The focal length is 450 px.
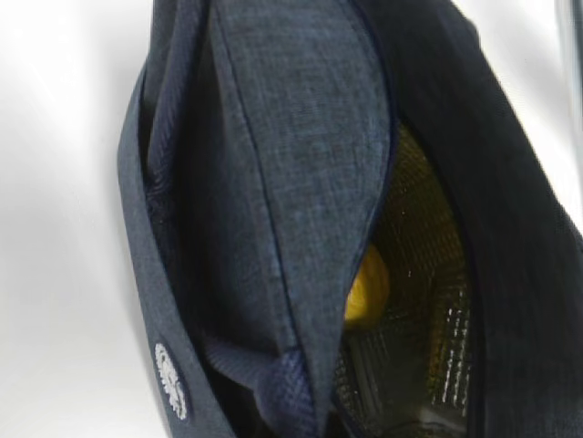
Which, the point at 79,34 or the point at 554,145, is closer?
the point at 79,34

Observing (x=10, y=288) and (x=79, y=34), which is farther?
(x=79, y=34)

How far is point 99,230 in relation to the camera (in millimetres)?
292

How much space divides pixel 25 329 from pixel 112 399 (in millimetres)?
64

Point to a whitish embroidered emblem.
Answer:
(170, 393)

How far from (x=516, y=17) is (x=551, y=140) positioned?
14.3 cm

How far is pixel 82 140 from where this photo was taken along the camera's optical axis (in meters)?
0.31

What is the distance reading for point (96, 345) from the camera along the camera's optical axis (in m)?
0.27

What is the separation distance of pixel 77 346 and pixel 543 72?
0.48m

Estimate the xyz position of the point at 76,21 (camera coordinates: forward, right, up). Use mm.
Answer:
(334, -159, 135)

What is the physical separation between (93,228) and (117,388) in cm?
9.9

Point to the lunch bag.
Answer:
(272, 183)

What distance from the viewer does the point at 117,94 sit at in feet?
1.07

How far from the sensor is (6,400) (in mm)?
250

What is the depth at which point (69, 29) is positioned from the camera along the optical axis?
33.1 cm

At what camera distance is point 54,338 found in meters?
0.27

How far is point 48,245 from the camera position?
28.1cm

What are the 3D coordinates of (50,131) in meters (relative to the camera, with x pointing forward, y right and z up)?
(0.304, -0.162, 0.049)

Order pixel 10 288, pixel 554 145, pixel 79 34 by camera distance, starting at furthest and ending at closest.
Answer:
1. pixel 554 145
2. pixel 79 34
3. pixel 10 288
